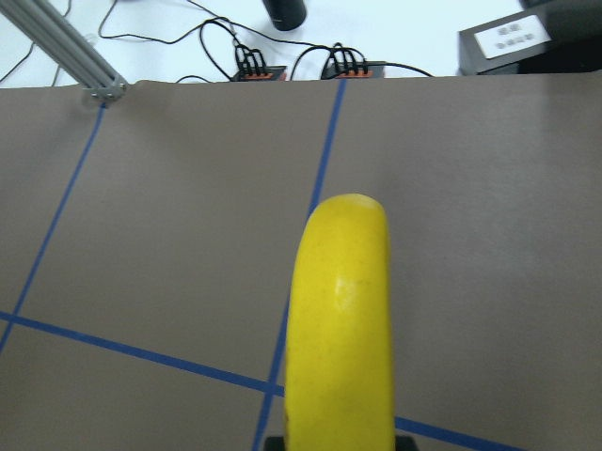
What's the distance to the point at (43, 195) from the camera position? A rough figure will do.
About 676 millimeters.
Let me check the distance from the point at (557, 339) to the point at (578, 196). A rough figure will do.
About 146 millimeters.
what depth is the point at (154, 262) at
A rough figure will do.
About 559 millimeters.
What's the camera depth reading for the point at (557, 339)? A rough figure will do.
About 388 millimeters.
How far does the point at (315, 172) sit from the point at (43, 195)? A rough figure will do.
About 442 millimeters.
Estimate how far the point at (534, 163) lies from the point at (154, 262) in the physical scene. A rough figure will do.
About 461 millimeters.
How far is the point at (549, 172) from me, looking through this camera? A rough figure will do.
About 450 millimeters.
